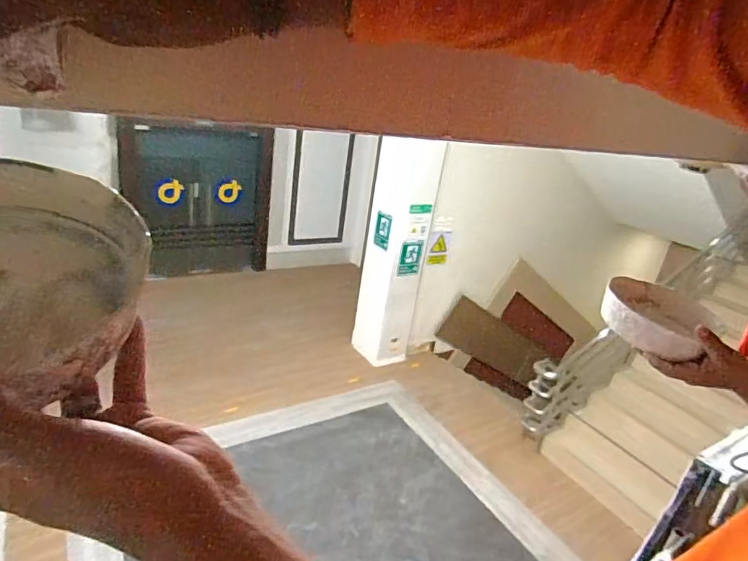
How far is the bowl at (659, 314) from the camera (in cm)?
77.7
